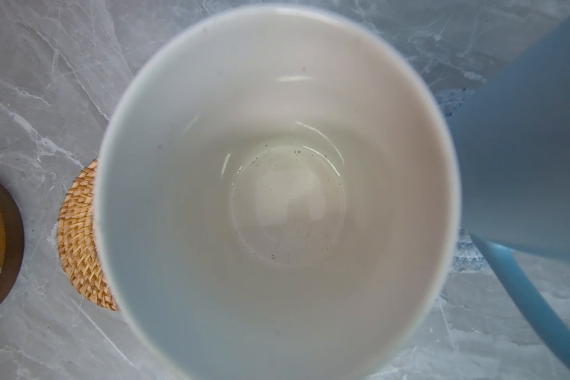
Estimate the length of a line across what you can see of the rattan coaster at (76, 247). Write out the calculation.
True span ≈ 8.0 cm
Edges: (74, 180), (90, 300)
Apparent span = √((90 − 74)² + (300 − 180)²) = 121 px
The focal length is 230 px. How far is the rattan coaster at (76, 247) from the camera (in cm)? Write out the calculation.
Depth = focal length × true span ÷ apparent span = 230 × 8.0 ÷ 121 = 15.2 cm
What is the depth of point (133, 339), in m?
0.16
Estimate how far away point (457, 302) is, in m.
0.15
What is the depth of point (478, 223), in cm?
10.6
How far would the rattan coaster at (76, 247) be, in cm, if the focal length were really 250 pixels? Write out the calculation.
Depth = focal length × true span ÷ apparent span = 250 × 8.0 ÷ 121 = 16.5 cm
